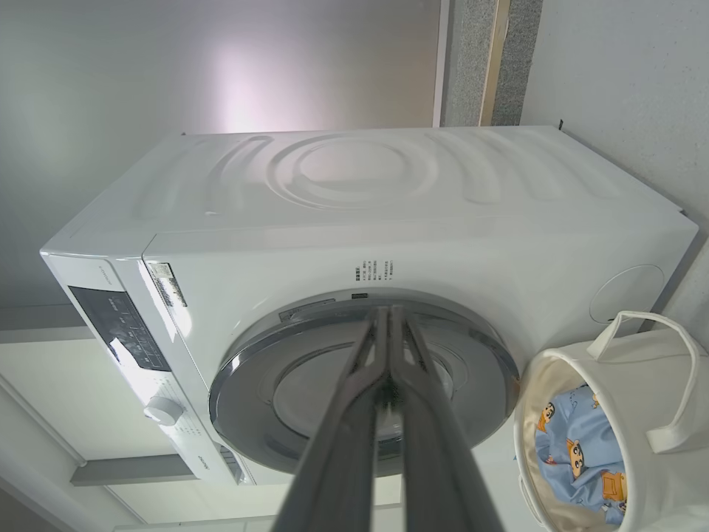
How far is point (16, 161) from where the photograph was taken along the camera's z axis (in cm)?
130.7

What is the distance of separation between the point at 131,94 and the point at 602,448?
4.941 feet

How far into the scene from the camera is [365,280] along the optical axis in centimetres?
46.1

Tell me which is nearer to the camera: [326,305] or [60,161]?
[326,305]

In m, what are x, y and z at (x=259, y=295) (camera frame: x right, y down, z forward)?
(-0.119, 0.037, 0.472)

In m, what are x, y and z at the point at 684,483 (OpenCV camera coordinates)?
(0.346, 0.230, 0.337)

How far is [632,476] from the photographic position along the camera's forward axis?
34.1 cm

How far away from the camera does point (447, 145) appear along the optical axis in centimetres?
67.5

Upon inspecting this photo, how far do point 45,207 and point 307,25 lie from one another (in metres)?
1.150

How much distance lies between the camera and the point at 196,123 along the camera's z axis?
1.274 metres

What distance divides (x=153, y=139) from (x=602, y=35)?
1319mm

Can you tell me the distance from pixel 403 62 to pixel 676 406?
1.204 metres

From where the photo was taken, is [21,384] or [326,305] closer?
[326,305]

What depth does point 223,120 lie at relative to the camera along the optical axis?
1.278 meters

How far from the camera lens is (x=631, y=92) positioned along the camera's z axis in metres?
0.569

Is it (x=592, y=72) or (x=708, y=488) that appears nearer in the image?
(x=708, y=488)

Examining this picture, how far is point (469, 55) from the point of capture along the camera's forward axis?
1000 mm

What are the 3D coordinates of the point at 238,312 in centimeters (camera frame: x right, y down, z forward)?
(-15.0, 6.1, 49.0)

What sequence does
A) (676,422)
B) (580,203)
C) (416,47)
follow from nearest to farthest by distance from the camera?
(676,422) → (580,203) → (416,47)

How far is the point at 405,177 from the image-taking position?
0.569m

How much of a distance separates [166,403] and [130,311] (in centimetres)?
19.9

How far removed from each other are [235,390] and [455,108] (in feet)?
3.371

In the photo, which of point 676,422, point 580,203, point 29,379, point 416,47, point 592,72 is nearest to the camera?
point 676,422
